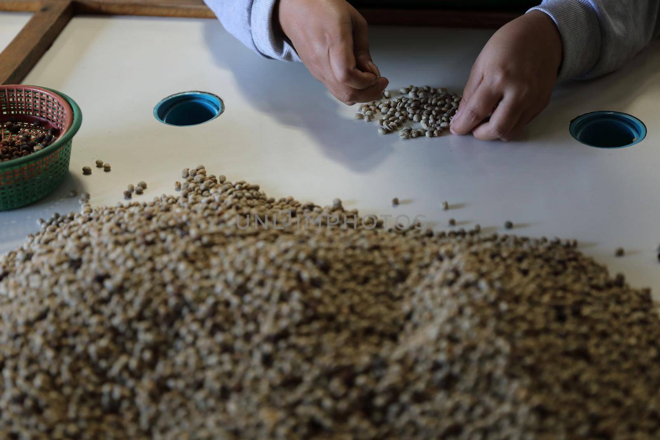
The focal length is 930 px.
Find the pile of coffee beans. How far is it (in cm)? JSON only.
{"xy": [412, 111], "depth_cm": 103.1}
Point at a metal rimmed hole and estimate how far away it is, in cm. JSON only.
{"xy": [608, 129], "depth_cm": 102.8}
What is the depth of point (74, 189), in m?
0.955
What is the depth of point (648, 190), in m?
0.930
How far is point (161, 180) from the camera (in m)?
0.963
